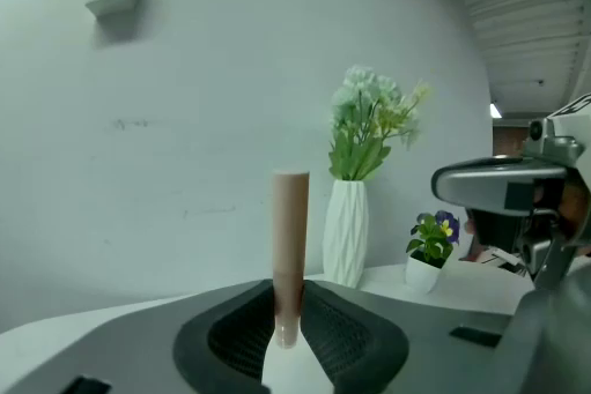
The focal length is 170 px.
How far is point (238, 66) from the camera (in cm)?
24.9
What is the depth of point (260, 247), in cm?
32.6
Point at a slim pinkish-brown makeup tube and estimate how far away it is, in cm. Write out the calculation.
Pixel: (290, 247)
Opposite edges: (273, 258), (304, 260)
Apparent size = √((304 − 273)² + (260 − 258)²) = 31 px
Real size ≈ 1.7 cm
Depth = focal length × real size ÷ apparent size = 170 × 1.7 ÷ 31 = 9.3 cm
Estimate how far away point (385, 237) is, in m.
0.44
